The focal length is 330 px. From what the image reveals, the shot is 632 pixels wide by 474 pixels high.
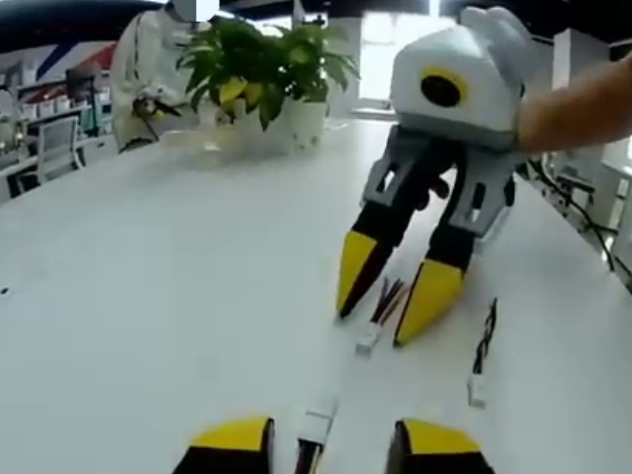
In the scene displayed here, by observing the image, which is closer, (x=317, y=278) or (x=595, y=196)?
(x=317, y=278)

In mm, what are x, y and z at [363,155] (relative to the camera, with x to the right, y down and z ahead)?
(102, -179, 690)

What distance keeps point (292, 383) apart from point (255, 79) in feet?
1.847

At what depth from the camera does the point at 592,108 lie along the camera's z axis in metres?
0.188

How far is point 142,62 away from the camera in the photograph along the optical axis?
1.086 metres

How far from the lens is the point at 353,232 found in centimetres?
19.2

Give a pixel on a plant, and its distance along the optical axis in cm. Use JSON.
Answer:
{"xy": [254, 64], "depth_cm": 55.4}

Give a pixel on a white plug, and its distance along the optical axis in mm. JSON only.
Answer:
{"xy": [317, 422], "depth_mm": 126}

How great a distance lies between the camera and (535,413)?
0.117 meters

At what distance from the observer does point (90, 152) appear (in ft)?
8.165

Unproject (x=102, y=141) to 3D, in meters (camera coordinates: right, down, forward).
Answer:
(-2.030, -0.953, 2.528)

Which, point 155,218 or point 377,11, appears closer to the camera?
point 155,218

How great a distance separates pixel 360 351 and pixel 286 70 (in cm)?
57.7

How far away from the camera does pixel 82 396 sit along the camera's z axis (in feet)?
0.419

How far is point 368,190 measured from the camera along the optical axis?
0.659 ft

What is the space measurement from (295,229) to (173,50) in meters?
1.327

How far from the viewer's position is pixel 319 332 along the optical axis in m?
0.183

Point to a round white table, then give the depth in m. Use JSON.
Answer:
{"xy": [96, 334], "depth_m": 0.173}

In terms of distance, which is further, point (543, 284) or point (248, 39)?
point (248, 39)

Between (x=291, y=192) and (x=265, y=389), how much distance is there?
317 millimetres
